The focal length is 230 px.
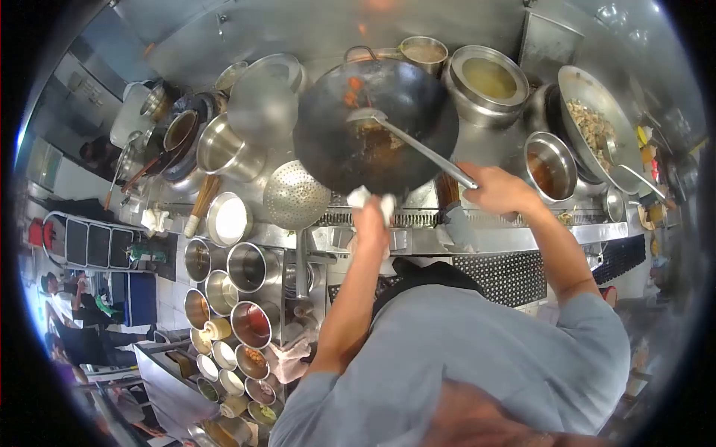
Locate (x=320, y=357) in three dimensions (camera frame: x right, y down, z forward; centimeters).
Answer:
(-7.5, 25.7, 31.0)

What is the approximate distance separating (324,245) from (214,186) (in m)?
0.536

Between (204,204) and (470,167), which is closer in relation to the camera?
(470,167)

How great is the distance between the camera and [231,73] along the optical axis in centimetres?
84.4

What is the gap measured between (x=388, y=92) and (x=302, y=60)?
703 mm

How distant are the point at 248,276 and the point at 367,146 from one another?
568 millimetres

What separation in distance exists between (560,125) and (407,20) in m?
0.820

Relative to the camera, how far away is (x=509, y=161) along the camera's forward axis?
697 millimetres

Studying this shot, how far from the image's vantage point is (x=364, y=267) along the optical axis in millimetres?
396

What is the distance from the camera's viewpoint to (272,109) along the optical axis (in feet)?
2.636

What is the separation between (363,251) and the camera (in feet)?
1.337

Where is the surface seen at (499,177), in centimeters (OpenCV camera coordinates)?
(20.2, -3.6, 30.3)

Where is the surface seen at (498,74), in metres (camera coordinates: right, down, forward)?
(0.591, -0.567, 0.780)

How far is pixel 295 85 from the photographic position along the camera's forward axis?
802 millimetres

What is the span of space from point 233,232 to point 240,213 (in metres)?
0.069

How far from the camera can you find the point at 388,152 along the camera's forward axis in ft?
2.145

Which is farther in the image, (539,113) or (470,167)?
(539,113)

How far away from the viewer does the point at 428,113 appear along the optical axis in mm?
585

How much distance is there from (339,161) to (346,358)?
48.4cm

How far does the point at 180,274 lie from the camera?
1.502 m
